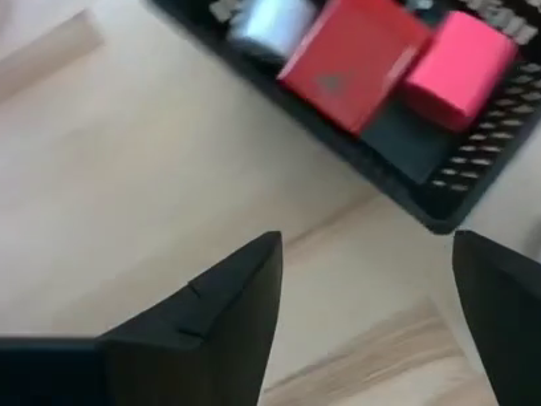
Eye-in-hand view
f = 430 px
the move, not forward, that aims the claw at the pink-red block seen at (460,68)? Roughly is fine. 0.04 meters right, 0.03 meters up
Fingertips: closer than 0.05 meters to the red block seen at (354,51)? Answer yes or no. no
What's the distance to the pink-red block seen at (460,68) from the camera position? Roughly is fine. 0.18 meters
